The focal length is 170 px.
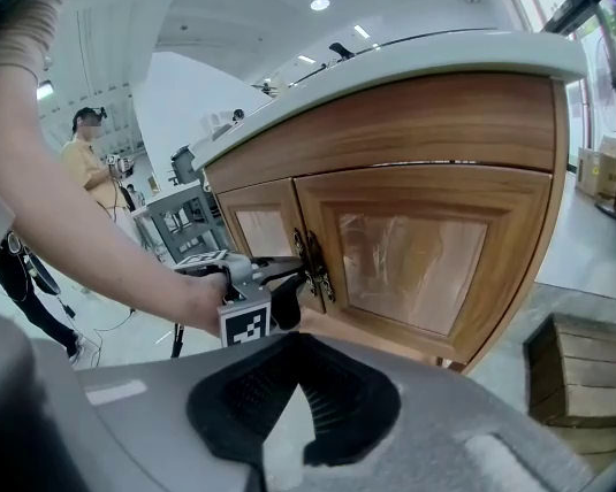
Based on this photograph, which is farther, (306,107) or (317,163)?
(317,163)

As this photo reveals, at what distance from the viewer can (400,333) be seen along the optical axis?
0.858ft

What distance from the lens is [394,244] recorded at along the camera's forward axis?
198 millimetres

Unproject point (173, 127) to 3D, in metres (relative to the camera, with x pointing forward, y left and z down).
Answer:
(2.110, 2.200, -2.012)

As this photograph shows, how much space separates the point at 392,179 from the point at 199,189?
1.26 meters

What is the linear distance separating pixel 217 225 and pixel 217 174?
98.1 centimetres

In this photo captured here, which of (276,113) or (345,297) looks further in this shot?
(345,297)

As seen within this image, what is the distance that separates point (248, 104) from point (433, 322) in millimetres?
4855

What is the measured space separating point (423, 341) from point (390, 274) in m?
0.14

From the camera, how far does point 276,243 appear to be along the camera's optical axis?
0.34 m

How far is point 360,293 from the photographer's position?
0.901 feet

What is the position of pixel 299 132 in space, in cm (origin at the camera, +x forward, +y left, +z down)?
(18.4, 0.8, -13.3)

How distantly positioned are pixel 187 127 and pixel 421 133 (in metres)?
3.72

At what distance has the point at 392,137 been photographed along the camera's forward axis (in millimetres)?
135

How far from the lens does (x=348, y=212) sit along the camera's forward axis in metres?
0.21

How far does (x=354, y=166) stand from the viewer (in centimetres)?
17.3

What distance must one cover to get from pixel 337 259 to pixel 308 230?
63 millimetres

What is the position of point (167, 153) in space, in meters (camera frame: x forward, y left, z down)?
(2.073, 2.164, -1.474)

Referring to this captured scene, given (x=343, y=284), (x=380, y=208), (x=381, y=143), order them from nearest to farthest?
1. (x=381, y=143)
2. (x=380, y=208)
3. (x=343, y=284)

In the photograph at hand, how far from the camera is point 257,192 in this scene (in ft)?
0.97

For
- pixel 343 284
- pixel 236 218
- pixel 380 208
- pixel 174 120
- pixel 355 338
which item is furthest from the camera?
pixel 174 120

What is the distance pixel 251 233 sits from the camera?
0.39 m

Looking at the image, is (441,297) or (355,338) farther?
(355,338)
